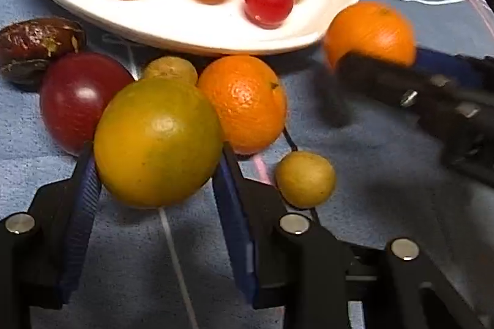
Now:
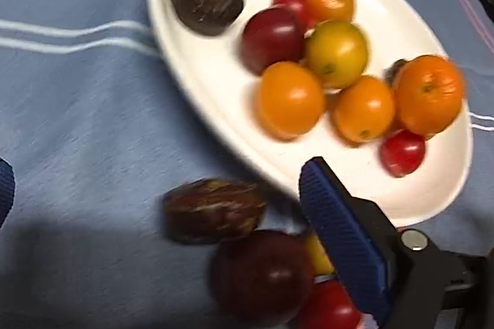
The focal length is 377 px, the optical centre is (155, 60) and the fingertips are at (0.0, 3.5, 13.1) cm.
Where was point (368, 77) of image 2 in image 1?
out of view
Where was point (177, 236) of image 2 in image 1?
[3, 73]
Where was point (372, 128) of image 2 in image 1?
out of view
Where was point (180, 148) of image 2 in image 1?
[22, 14]
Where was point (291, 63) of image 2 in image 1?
out of view
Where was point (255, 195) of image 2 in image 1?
[61, 23]
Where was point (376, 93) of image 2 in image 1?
out of view
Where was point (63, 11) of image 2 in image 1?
out of view
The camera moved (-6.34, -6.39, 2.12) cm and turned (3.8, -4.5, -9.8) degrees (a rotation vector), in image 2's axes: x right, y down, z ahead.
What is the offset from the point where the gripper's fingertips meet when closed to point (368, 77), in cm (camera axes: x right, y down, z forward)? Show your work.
Match in image 1: out of view, so can't triangulate
Estimated depth ≈ 18.6 cm
Right of the camera ≈ 11.9 cm
Down from the camera ≈ 1.0 cm
From the fingertips = (right, down, depth) - fingertips = (11.9, 1.0, 18.6) - (0.0, 3.5, 13.1) = (11.9, -2.5, 5.5) cm
Would closing now pinch that exact spot? no
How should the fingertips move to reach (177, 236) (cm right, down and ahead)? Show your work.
Match in image 1: (3, 73)
Lens distortion: too large to triangulate
Estimated depth ≈ 13.9 cm
Right of the camera ≈ 0.9 cm
Down from the camera ≈ 7.0 cm
From the fingertips = (right, down, depth) - fingertips = (0.9, 7.0, 13.9) - (0.0, 3.5, 13.1) = (0.9, 3.5, 0.8) cm
Would closing now pinch that exact spot? no
